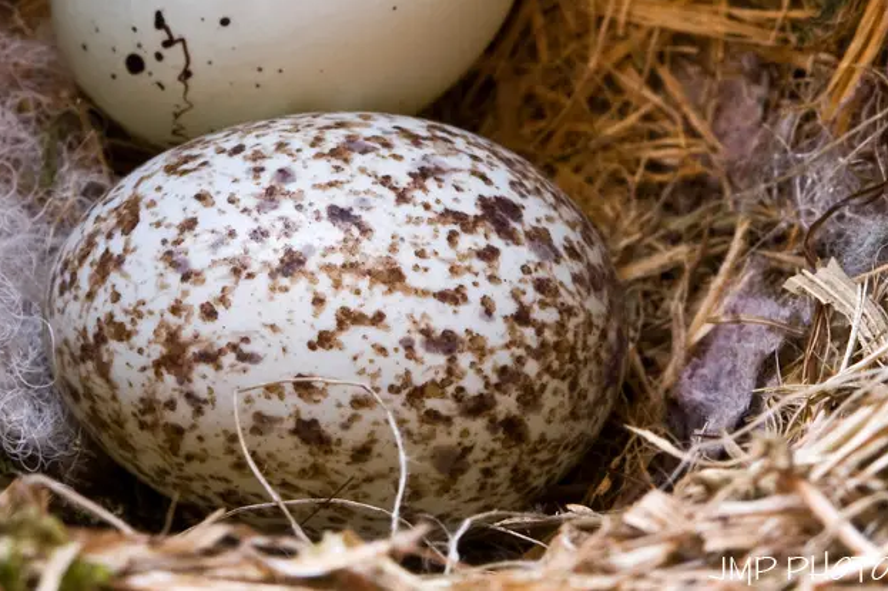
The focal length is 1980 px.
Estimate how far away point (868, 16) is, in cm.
8.9
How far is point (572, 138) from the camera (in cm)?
9.8
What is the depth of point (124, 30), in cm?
8.6
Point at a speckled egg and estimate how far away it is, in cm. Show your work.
Location: (339, 309)
Endpoints: (49, 305), (622, 331)
Size in pixels = sqrt((622 - 49)^2 + (331 - 305)^2) = 574 px
Physical size: about 2.2 cm
Depth = focal length * physical size / size in pixels = 1980 * 2.2 / 574 = 7.6 cm
